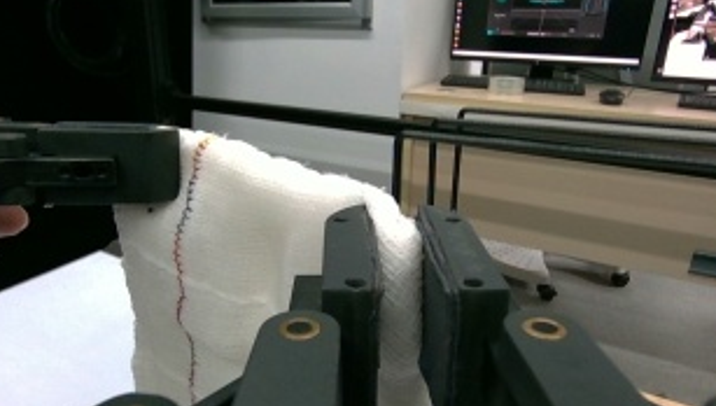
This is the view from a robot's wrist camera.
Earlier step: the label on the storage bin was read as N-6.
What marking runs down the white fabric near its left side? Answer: A red and dark stitched line
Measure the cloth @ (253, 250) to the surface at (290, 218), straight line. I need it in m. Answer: around 0.02 meters
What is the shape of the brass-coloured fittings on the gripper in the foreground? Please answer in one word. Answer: Round
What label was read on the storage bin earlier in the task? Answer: The label on the storage bin was read as N-6.
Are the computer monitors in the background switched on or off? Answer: Switched on
